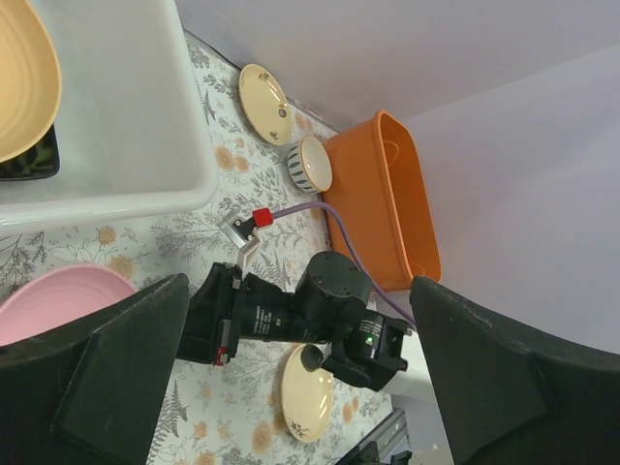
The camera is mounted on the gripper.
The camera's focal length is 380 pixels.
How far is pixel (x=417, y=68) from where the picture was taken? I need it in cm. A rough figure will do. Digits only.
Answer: 79
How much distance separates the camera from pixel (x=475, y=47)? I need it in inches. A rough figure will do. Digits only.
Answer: 29
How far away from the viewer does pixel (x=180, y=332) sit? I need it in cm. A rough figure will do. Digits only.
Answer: 14
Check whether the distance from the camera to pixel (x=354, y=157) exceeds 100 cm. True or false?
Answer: false
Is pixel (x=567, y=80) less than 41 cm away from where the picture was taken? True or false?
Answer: false
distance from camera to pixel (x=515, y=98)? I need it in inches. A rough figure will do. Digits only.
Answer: 34
